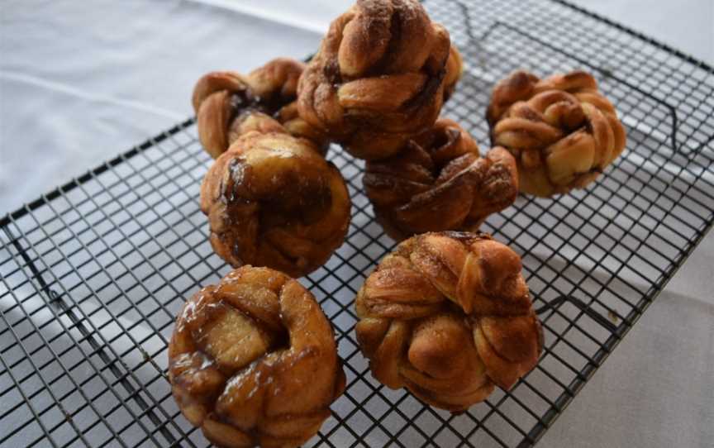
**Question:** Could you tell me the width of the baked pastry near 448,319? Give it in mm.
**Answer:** ~82 mm

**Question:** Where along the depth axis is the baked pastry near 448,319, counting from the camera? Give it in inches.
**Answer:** ~16.0 in

